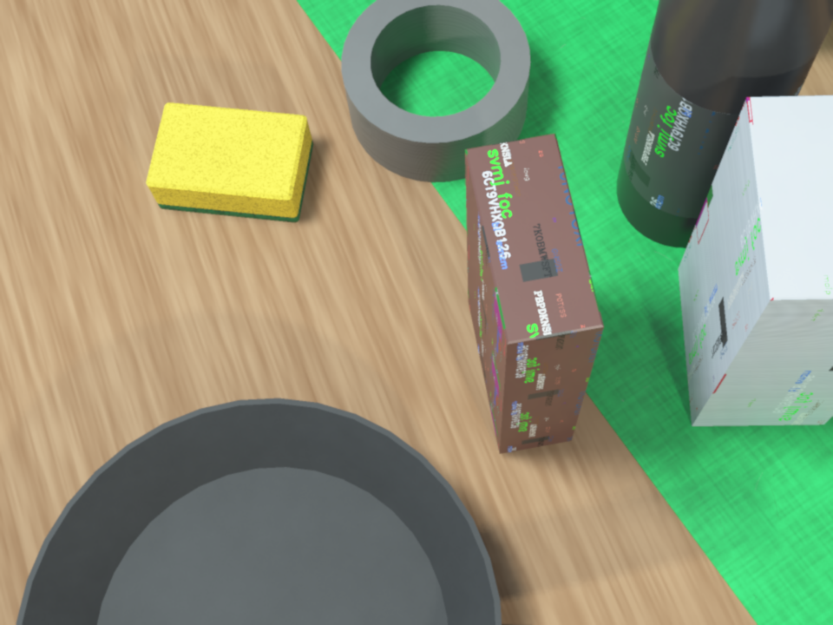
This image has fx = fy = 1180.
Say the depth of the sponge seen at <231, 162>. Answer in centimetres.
68.4 cm
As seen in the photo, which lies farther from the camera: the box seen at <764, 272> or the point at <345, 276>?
the point at <345, 276>
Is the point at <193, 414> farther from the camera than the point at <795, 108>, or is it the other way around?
the point at <193, 414>
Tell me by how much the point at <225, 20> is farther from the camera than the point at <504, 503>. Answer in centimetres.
12.2 cm
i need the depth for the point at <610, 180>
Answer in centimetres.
70.3 cm
